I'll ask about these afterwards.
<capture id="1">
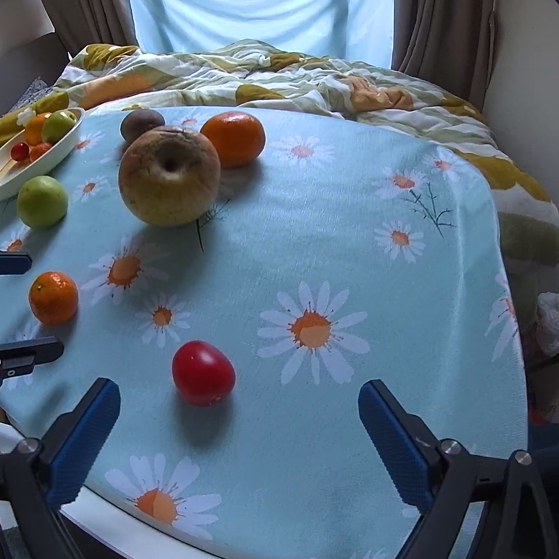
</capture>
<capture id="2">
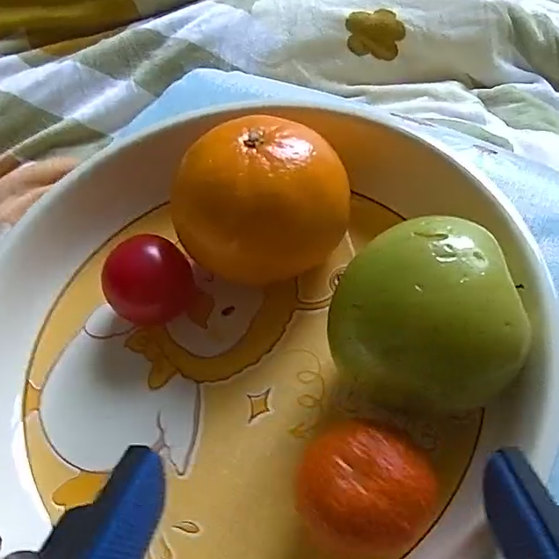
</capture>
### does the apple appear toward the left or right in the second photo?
right

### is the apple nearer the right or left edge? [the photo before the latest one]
left

